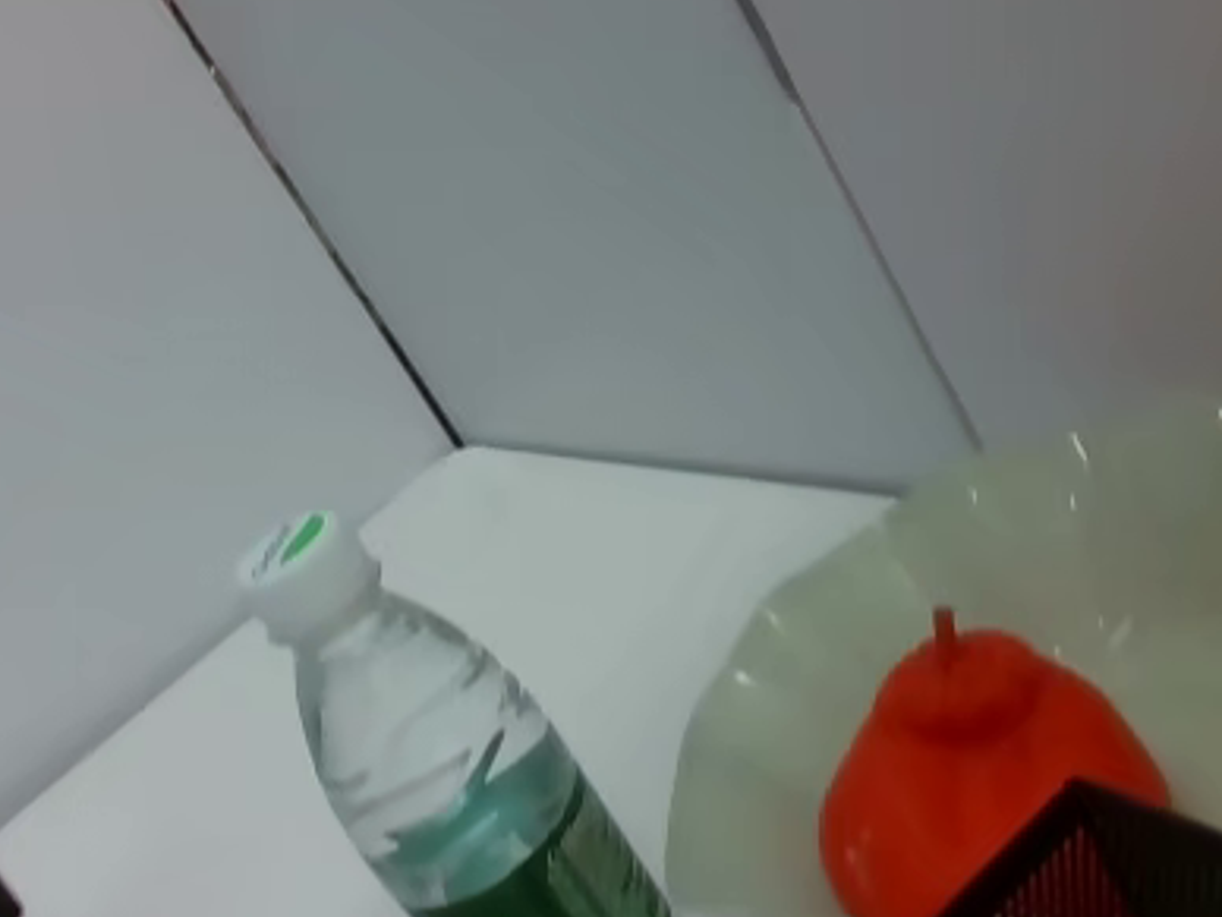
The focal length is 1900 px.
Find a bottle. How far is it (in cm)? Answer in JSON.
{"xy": [492, 868], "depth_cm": 48.1}
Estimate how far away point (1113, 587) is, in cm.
56.1
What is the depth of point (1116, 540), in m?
0.559
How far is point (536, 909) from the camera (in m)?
0.486
